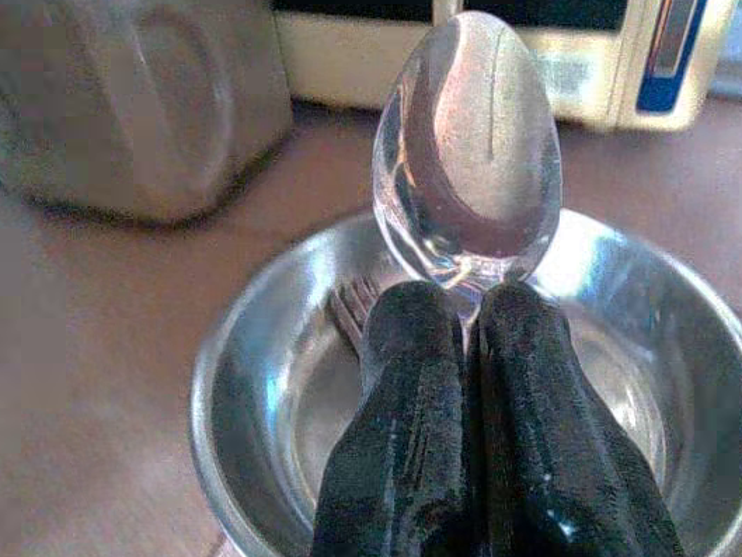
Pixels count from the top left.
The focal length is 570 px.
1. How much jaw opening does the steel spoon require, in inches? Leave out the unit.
1.7
